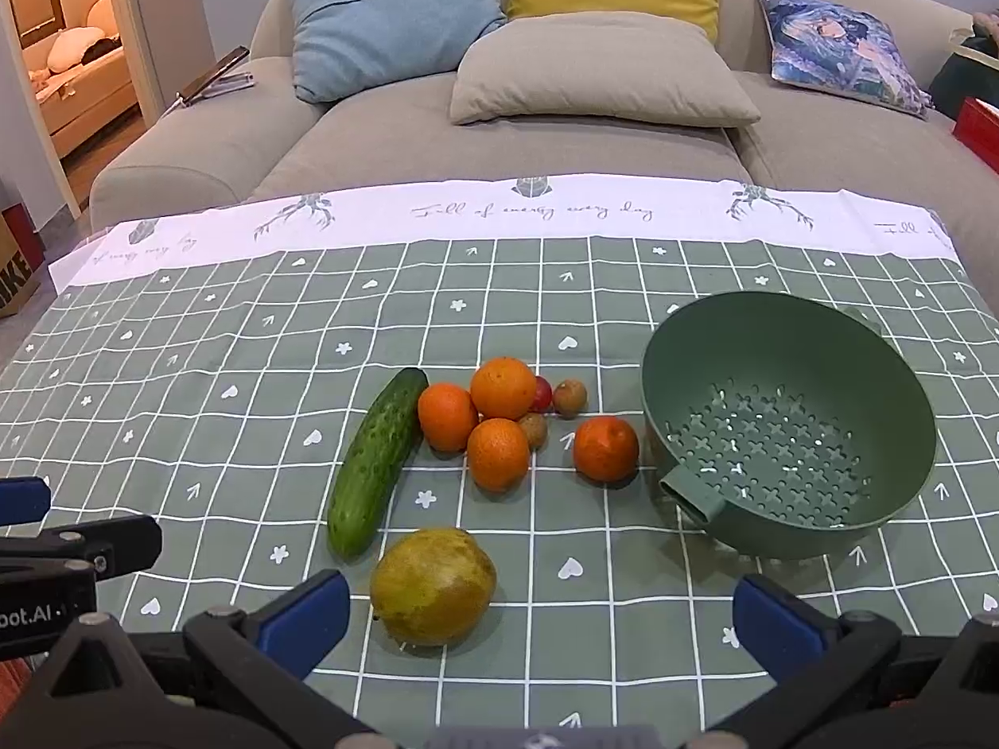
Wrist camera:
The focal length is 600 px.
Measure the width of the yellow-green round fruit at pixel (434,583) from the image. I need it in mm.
Approximately 65 mm.
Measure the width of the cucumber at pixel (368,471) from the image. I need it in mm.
Approximately 36 mm.
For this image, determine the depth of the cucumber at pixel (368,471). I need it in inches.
14.4 in from the camera.
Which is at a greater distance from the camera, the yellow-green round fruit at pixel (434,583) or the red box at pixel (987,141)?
The red box.
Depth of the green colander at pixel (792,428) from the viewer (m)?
Depth: 0.419 m.
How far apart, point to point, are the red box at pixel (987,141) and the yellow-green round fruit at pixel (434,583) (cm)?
About 118.5 cm apart.
